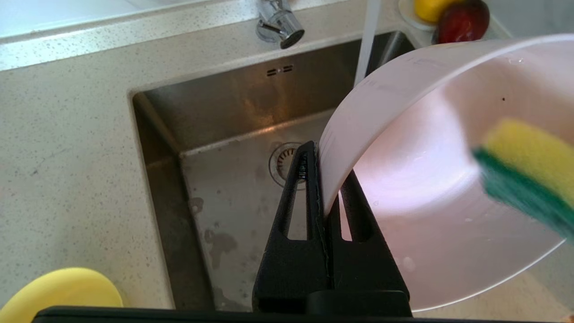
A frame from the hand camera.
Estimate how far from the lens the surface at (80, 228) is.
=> approx. 0.349 m
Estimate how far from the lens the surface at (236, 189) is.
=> approx. 0.579 m
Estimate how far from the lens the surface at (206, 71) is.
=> approx. 0.447 m
